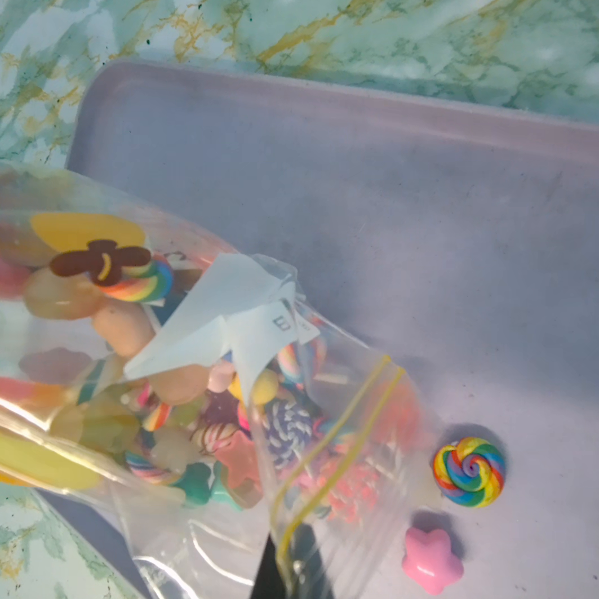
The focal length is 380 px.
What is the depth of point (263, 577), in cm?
7.4
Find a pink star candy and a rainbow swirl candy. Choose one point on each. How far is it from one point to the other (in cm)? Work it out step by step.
Pink star candy: at (433, 559), depth ≈ 15.3 cm
Rainbow swirl candy: at (469, 471), depth ≈ 15.0 cm
Gap across the image ≈ 3.7 cm
Depth gap = 15.3 − 15.0 = 0.3 cm
Total distance = √(gap across the image² + depth gap²) = √(3.7² + 0.3²) = 3.7 cm
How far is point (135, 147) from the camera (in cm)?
24.0
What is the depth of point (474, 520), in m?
0.154
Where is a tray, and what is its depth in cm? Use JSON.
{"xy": [537, 263], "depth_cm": 14.8}
